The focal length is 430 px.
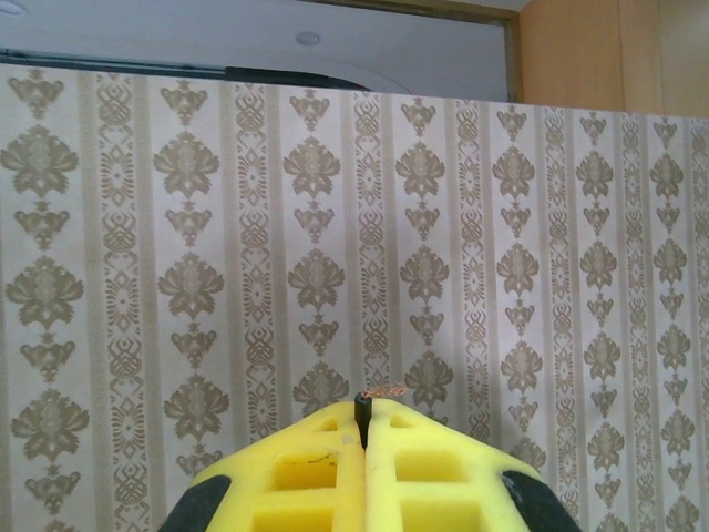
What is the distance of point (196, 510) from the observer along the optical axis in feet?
0.185

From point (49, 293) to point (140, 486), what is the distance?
0.225 meters

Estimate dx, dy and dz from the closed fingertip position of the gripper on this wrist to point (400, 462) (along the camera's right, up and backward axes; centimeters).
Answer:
(0.5, 0.2, 2.2)

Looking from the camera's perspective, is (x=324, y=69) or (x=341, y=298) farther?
(x=324, y=69)

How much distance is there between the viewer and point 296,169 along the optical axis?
51.1 centimetres

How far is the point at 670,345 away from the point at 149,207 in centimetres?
77.0

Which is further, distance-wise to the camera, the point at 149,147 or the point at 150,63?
the point at 150,63

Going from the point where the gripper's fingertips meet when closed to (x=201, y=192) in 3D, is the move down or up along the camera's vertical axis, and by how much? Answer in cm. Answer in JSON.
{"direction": "up", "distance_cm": 11.7}

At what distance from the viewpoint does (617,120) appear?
2.125ft

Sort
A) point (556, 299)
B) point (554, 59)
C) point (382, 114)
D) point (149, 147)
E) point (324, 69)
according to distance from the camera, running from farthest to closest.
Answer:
point (324, 69), point (554, 59), point (556, 299), point (382, 114), point (149, 147)

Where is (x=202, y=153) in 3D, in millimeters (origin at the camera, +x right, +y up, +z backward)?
(-175, 127, -481)

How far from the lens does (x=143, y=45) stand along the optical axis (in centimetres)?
215.9

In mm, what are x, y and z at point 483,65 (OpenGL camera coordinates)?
(736, 1179, -2519)

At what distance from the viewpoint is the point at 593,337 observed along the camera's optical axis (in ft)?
2.068

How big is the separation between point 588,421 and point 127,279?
643 millimetres

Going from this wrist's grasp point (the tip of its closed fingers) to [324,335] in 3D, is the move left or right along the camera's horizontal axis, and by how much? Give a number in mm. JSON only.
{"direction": "left", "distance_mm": 43}

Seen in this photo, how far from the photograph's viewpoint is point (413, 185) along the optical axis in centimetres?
55.3

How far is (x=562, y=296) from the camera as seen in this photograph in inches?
24.23

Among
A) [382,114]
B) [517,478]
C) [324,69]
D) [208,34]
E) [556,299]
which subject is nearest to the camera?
[517,478]

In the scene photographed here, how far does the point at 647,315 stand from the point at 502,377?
0.271 meters

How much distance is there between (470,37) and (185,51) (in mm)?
1587

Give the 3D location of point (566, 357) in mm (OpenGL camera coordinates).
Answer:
(299, -130, -616)

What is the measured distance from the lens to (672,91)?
162.0 cm

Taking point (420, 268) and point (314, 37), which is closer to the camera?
point (420, 268)

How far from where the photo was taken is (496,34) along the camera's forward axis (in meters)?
2.527

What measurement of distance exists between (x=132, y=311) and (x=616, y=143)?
2.296ft

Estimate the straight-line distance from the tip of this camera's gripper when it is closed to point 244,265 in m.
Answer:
0.422
